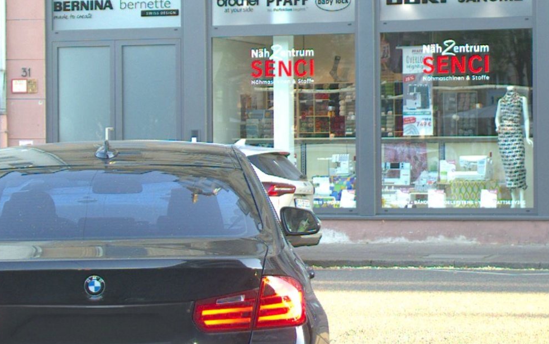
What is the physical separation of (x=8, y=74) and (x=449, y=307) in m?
13.2

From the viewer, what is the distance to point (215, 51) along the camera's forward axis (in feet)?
85.4

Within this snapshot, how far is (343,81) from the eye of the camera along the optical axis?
95.2 ft

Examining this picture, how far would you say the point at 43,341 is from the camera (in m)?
6.76

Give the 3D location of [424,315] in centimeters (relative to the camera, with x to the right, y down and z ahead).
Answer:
(115, 109, 1467)

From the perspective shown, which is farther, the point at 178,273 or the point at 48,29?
the point at 48,29

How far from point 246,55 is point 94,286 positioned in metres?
20.9

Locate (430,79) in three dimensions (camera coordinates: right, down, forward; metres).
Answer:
(2.12, -1.24, 25.83)

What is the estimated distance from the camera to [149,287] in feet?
22.4

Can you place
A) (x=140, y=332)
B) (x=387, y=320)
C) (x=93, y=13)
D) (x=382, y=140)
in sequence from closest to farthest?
(x=140, y=332) < (x=387, y=320) < (x=382, y=140) < (x=93, y=13)

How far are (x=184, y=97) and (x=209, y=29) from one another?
1.00m

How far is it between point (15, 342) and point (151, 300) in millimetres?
499

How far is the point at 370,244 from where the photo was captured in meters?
25.0

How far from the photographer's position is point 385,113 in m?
25.3

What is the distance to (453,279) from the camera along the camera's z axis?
19.0 metres

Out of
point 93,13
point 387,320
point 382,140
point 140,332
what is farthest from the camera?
point 93,13

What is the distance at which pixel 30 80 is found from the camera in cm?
2693

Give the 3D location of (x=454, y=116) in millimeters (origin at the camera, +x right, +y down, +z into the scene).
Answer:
(2681, -819, 28507)

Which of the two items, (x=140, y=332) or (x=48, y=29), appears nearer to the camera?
(x=140, y=332)

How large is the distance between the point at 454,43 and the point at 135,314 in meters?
22.3

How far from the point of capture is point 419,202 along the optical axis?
2523 centimetres

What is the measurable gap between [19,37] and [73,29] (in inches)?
31.5

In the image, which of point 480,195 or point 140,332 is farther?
point 480,195
